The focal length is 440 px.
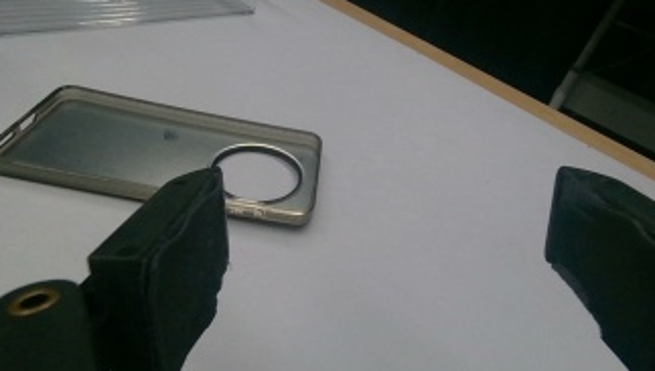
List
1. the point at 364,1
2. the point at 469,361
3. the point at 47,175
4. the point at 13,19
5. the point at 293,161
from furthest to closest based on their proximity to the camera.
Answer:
the point at 364,1 > the point at 13,19 > the point at 293,161 > the point at 47,175 > the point at 469,361

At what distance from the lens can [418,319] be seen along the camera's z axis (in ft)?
0.70

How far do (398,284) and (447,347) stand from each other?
38 millimetres

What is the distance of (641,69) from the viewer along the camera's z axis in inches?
58.93

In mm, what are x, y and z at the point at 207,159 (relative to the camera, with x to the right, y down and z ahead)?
(-71, -16, 267)

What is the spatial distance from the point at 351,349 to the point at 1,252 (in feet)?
0.51

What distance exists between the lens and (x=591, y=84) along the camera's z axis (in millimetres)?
1515

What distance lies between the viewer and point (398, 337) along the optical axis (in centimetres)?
20.3

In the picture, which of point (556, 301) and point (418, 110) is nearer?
point (556, 301)

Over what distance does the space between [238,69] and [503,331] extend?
270mm

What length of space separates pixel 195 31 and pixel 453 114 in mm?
244

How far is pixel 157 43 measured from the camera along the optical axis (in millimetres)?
361

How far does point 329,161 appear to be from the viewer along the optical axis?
0.960ft

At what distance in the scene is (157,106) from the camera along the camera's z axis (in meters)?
0.29

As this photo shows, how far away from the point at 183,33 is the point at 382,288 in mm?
291

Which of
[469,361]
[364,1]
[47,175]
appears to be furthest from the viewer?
[364,1]

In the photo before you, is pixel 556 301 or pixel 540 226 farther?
pixel 540 226

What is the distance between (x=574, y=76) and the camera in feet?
4.98

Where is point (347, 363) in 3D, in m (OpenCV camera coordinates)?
(0.009, 0.075, 0.188)

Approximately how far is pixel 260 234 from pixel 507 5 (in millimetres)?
1714

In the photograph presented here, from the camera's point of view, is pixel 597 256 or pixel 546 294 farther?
pixel 546 294

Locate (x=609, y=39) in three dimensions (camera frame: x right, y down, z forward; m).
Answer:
(0.974, -0.504, 1.447)

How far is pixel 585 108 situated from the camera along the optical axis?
156.3 cm
